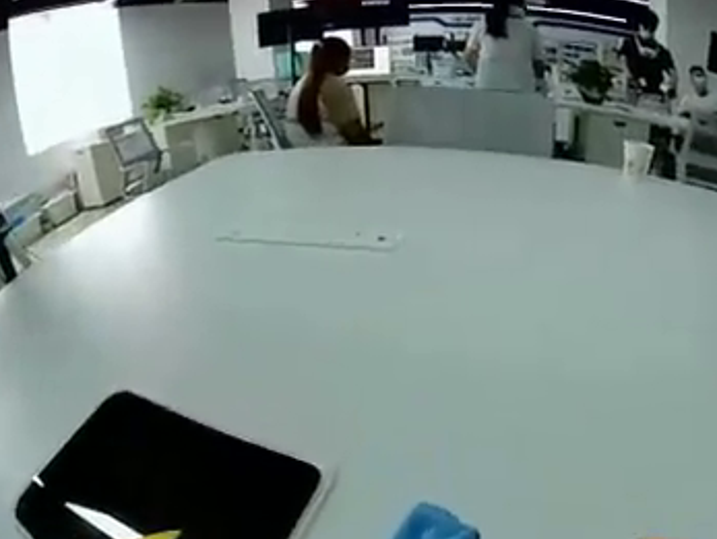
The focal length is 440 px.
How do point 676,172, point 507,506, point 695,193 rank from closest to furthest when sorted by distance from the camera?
point 507,506 < point 695,193 < point 676,172

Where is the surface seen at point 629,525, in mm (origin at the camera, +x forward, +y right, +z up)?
(188, 162, -146)

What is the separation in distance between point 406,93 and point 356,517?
1.220 metres

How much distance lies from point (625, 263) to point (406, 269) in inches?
11.04

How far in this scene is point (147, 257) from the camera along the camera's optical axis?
60.9 centimetres

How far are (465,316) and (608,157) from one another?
9.368ft

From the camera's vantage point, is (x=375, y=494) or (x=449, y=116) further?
(x=449, y=116)

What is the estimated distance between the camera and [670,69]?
9.074 feet

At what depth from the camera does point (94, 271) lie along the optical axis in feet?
1.982

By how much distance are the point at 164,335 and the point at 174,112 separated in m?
5.250

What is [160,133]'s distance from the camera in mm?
3991

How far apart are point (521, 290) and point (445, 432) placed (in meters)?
0.213

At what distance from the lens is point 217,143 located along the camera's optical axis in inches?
169.75

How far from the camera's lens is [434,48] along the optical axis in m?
3.840

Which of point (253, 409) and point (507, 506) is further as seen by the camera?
point (253, 409)

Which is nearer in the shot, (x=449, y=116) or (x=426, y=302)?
(x=426, y=302)

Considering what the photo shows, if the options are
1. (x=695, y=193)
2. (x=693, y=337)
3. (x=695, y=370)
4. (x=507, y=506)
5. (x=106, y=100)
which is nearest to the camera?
(x=507, y=506)

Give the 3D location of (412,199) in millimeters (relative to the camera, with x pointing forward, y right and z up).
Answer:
(691, 85, 114)

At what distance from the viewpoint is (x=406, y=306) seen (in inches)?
16.56

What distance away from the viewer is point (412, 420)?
0.290 metres

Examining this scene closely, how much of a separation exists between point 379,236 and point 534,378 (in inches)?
12.14

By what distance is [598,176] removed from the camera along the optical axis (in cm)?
82.3

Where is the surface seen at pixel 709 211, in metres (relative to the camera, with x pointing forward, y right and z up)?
(0.673, 0.705, 0.158)
